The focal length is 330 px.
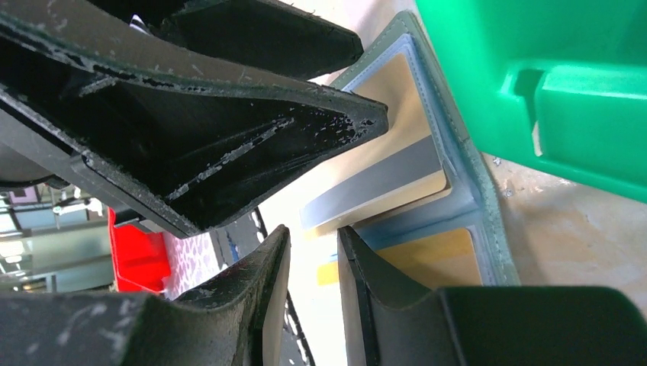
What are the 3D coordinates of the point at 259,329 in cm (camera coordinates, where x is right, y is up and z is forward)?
(-1.5, -3.3, 7.5)

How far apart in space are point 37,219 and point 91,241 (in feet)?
2.172

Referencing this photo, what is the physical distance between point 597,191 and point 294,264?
178 mm

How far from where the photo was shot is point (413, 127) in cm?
12.5

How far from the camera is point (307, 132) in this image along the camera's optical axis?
0.114 m

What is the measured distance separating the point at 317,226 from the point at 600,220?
12.9 centimetres

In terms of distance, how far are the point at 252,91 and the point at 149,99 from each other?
2.8 centimetres

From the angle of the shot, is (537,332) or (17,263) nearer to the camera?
(537,332)

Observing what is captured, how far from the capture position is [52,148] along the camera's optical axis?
0.274ft

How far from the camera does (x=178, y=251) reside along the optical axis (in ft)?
1.682

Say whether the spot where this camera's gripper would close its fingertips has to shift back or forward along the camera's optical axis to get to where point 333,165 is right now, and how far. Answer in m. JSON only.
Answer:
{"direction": "forward", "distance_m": 0.025}

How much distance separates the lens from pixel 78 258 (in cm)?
408.5

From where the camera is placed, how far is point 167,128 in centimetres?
10.0

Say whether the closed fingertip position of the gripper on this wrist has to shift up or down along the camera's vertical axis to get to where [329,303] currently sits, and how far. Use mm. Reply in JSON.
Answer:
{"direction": "down", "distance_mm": 51}

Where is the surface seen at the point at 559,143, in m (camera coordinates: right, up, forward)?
(0.044, 0.008, 0.060)

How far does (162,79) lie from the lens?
78 millimetres

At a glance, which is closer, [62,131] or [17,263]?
[62,131]

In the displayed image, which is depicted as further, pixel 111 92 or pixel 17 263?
pixel 17 263

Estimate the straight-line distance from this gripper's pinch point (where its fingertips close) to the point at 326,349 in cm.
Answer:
10.0

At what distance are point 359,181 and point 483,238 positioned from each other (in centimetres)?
6.0

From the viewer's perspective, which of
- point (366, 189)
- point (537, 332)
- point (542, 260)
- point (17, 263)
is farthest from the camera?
point (17, 263)

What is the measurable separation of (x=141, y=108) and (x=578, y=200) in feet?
0.407

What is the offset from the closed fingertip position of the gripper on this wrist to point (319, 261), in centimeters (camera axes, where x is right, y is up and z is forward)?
(0.1, -2.5, 5.1)

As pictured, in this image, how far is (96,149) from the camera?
0.271 feet

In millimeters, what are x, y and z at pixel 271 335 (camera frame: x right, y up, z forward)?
(-15, -44, 96)

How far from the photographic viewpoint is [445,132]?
0.115 m

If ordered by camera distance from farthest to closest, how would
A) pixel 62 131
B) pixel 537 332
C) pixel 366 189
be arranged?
pixel 366 189
pixel 62 131
pixel 537 332
